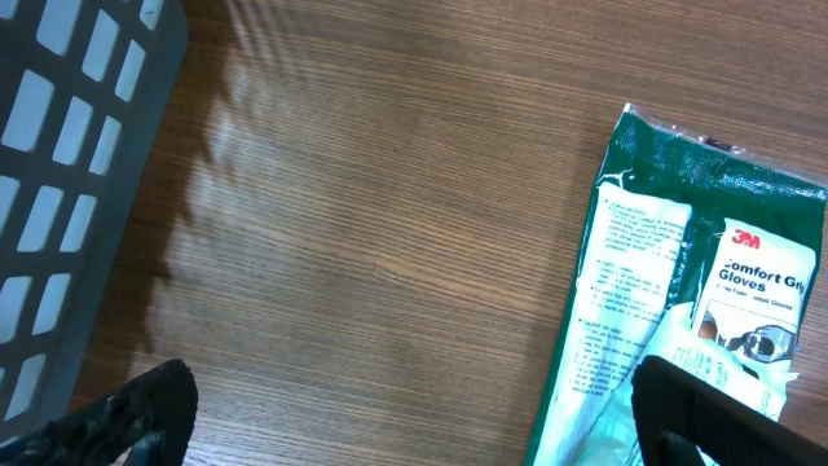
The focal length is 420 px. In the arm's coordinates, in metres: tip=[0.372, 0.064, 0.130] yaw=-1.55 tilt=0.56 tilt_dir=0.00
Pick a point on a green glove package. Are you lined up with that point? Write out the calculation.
Green glove package: pixel (703, 240)
Spot straight below the gripper: (409, 320)
Offset right in the picture ≈ 0.163 m
Offset up in the picture ≈ 0.046 m
Picture right, in the arm's axes = (cos(yaw), sin(yaw)) = (cos(-1.55), sin(-1.55)) = (0.021, -1.000)
Picture up, in the arm's axes = (-sin(yaw), cos(yaw)) = (1.000, 0.021)
Move = offset right × picture right + offset up × picture up = 0.163 × (0.021, -1.000) + 0.046 × (1.000, 0.021) = (0.049, -0.162) m
New position = tip + move = (0.372, 0.064) + (0.049, -0.162) = (0.421, -0.098) m
Length of the move = √(0.049² + (-0.162)²) = 0.169 m
Lined up (within 0.02 m)? 0.169 ≥ 0.02, so no
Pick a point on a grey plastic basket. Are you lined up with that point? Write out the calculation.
Grey plastic basket: pixel (91, 51)
Spot straight below the gripper: (409, 320)
Offset right in the picture ≈ -0.128 m
Offset up in the picture ≈ 0.112 m
Picture right, in the arm's axes = (cos(yaw), sin(yaw)) = (cos(-1.55), sin(-1.55)) = (0.021, -1.000)
Picture up, in the arm's axes = (-sin(yaw), cos(yaw)) = (1.000, 0.021)
Move = offset right × picture right + offset up × picture up = -0.128 × (0.021, -1.000) + 0.112 × (1.000, 0.021) = (0.109, 0.130) m
New position = tip + move = (0.372, 0.064) + (0.109, 0.130) = (0.481, 0.194) m
Length of the move = √(0.109² + 0.130²) = 0.170 m
Lined up (within 0.02 m)? 0.170 ≥ 0.02, so no
